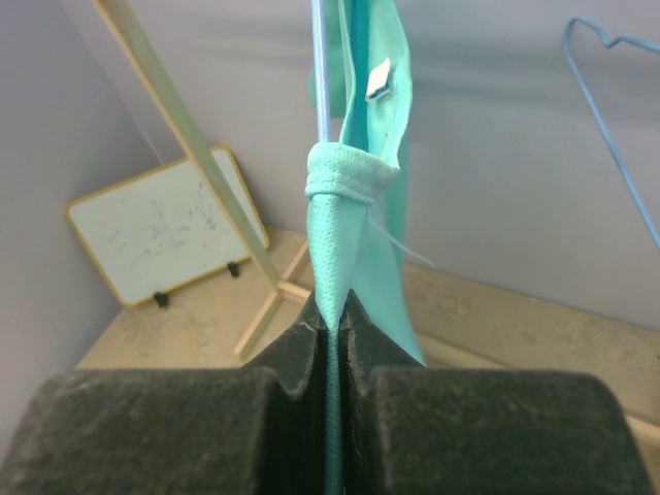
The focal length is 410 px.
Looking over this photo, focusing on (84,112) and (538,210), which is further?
(84,112)

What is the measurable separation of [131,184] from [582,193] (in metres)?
0.68

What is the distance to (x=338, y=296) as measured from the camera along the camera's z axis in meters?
0.12

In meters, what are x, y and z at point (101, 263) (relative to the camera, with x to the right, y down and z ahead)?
(-0.421, 0.019, 0.718)

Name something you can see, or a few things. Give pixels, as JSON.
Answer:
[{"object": "hanger", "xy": [321, 72]}]

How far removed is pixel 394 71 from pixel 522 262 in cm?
49.0

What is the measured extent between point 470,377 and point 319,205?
88mm

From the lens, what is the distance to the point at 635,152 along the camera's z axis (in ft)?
1.33

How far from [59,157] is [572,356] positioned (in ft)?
2.81

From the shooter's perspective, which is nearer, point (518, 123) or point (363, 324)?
point (363, 324)

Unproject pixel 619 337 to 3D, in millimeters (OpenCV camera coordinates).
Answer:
(419, 126, 593)

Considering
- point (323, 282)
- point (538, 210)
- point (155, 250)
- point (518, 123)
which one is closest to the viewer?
point (323, 282)

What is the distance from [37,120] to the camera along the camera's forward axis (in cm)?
60.5

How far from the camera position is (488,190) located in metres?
0.53

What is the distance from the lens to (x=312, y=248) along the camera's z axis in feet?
0.39

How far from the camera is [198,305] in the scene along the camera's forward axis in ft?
2.48

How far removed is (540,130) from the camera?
43.2cm

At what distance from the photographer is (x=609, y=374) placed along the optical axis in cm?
56.6
